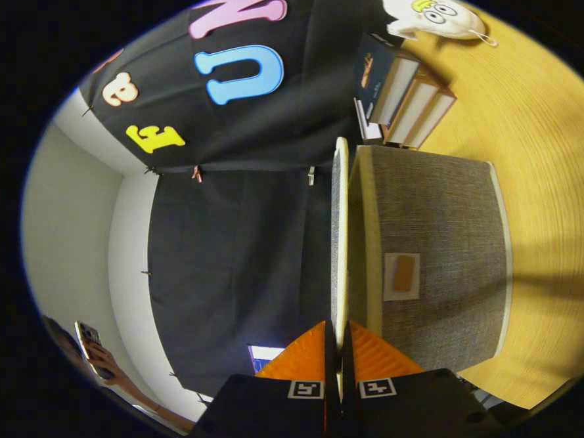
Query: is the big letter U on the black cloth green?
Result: No, the letter U is blue.
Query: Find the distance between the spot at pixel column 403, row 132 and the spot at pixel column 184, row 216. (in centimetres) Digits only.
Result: 134.1
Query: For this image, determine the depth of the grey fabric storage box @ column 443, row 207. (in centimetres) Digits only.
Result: 15.3
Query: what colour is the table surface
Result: The table is a yellowish light wood colour.
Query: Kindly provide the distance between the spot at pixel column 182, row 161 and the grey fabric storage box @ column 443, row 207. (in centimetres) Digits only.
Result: 146.6
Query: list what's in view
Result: A grey fabric box held by the gripper, a few books, a white plush toy with big eyes, a wooden table, a black cloth with colourful letters and clips, and part of a person holding a phone.
